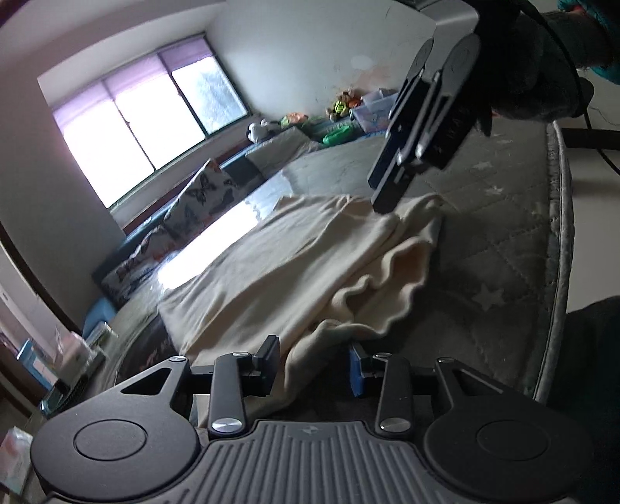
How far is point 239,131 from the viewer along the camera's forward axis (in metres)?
2.92

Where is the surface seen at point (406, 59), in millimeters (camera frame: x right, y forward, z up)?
(710, 1645, 1592)

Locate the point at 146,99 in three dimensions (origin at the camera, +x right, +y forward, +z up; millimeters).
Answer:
(-1741, 2270, 1820)

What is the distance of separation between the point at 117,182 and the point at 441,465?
311.1 cm

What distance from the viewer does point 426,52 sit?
166mm

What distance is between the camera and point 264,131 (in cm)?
241.5

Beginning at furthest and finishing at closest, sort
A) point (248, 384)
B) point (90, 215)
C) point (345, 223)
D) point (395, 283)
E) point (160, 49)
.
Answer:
point (160, 49), point (90, 215), point (345, 223), point (395, 283), point (248, 384)

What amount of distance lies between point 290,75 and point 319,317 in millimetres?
2972

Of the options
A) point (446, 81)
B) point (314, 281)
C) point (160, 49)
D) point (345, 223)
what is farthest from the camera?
point (160, 49)

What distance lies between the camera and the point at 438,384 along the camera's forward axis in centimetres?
8.1

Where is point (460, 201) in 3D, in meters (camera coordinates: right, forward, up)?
(0.145, 0.250, 0.070)

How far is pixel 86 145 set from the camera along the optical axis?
197.5cm

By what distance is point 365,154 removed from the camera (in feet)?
1.74

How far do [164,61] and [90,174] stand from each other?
4.838ft

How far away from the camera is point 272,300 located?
0.24 m

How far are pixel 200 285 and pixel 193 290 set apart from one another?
12mm

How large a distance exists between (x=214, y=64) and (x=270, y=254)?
11.704ft

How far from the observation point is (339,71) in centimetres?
207.5

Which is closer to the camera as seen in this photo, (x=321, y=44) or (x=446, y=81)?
(x=446, y=81)

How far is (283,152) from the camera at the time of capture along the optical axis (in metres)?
2.31

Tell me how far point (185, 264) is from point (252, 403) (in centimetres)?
44.9

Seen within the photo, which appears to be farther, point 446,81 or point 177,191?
point 177,191

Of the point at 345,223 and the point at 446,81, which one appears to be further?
the point at 345,223
